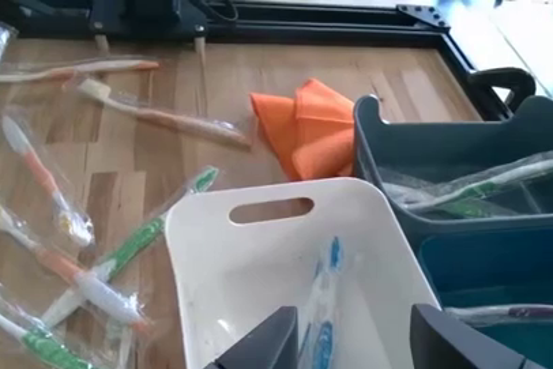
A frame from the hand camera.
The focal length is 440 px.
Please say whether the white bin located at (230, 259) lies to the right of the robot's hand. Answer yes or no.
No.
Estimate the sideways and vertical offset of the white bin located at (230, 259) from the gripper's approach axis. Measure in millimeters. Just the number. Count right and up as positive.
(-74, -64)
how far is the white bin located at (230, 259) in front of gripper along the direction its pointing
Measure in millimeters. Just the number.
194
